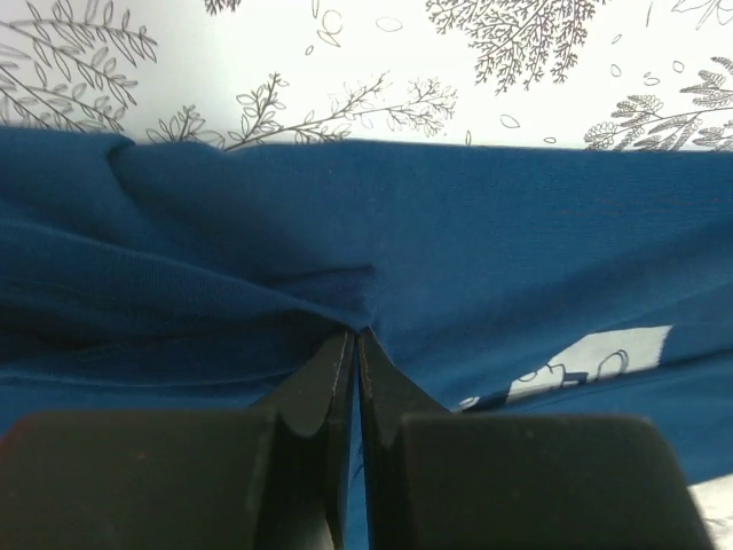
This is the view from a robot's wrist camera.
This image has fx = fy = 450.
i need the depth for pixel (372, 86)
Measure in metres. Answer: Roughly 0.134 metres from the viewpoint.
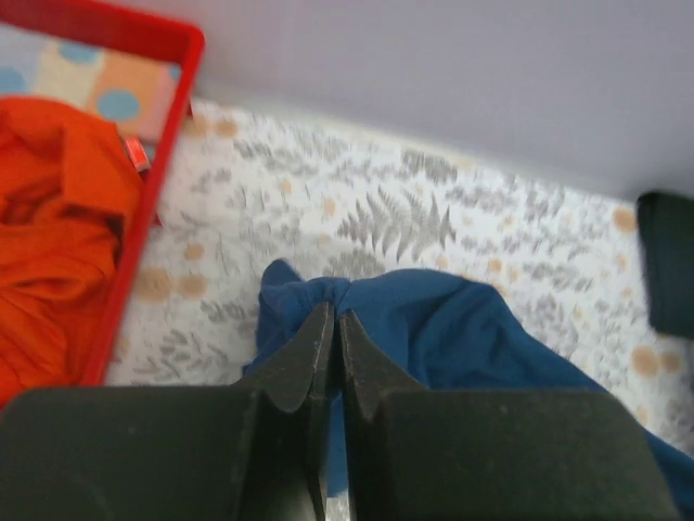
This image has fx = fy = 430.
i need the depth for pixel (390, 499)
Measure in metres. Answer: Roughly 0.031 metres from the viewpoint.
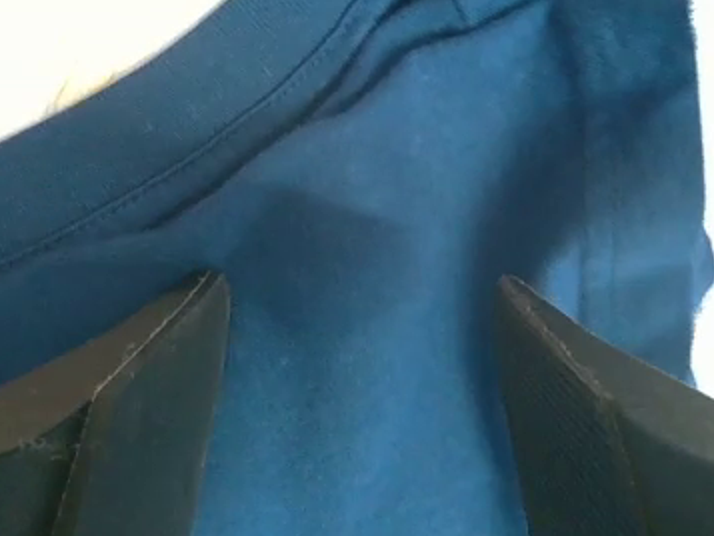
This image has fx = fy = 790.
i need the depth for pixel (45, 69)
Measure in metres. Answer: Roughly 0.123 metres from the viewpoint.
